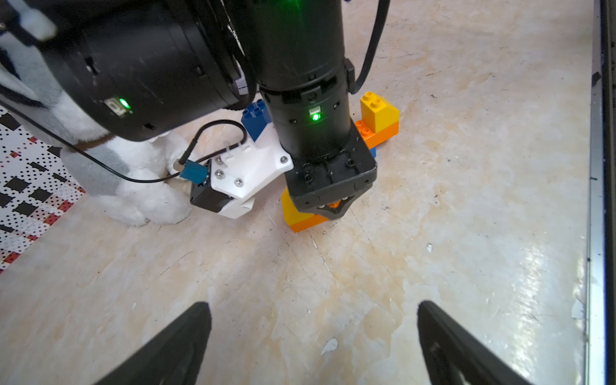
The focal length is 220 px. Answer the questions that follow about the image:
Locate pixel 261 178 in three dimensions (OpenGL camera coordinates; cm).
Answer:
(-3.8, 0.9, -16.8)

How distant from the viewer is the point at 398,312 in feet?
0.620

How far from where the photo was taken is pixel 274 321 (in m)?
0.212

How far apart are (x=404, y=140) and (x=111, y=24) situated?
0.283 m

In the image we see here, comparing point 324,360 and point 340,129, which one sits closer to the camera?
point 340,129

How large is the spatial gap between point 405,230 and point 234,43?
20.8cm

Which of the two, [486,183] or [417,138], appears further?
[417,138]

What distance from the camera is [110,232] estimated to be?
0.348 meters

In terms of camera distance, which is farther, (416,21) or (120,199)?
(416,21)

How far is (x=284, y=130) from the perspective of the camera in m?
0.143

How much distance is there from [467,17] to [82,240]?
0.756m

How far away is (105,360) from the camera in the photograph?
0.240 metres

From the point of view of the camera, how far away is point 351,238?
23.5 cm

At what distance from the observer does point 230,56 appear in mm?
99

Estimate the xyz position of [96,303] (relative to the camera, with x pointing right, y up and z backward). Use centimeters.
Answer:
(-28.2, -13.9, -28.3)

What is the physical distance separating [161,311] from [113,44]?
0.271m

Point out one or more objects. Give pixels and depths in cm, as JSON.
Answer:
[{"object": "orange crossbar", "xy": [378, 135], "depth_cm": 25.6}, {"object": "blue brick", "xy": [255, 116], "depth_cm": 27.4}]

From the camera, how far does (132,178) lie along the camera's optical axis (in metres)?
0.276
